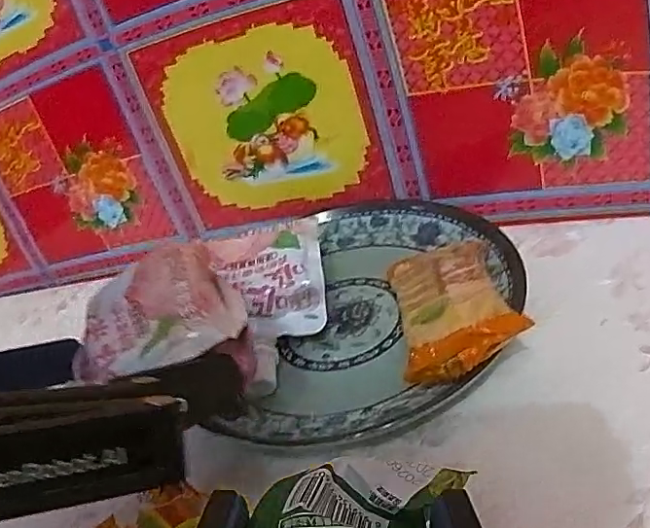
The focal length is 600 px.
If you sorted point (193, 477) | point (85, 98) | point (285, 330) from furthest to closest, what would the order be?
point (85, 98), point (285, 330), point (193, 477)

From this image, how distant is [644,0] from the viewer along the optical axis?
0.240 m

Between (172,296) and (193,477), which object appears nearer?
(172,296)

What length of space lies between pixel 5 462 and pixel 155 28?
0.267m

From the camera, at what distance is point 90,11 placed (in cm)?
30.6

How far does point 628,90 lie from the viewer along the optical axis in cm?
27.0

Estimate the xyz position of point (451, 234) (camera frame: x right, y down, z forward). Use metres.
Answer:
(0.066, -0.016, 0.312)

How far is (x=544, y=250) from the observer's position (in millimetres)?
292

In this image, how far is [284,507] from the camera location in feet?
0.356

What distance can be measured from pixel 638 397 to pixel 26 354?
240 millimetres

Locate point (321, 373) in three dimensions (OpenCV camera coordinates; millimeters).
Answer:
(-2, 48, 261)

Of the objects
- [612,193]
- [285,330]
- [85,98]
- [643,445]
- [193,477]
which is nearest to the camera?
[643,445]

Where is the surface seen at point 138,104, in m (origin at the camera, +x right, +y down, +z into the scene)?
(-0.111, -0.098, 0.339)

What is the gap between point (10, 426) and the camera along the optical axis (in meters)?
0.110

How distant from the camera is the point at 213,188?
1.199ft

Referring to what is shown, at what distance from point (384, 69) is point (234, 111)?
0.088 meters

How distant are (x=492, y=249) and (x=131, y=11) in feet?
0.767

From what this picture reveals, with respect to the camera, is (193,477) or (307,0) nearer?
(193,477)

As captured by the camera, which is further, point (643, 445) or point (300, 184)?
point (300, 184)

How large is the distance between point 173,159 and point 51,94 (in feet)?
0.311

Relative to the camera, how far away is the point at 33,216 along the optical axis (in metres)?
0.411

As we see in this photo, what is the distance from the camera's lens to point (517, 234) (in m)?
0.312

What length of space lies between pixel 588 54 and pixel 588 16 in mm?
21
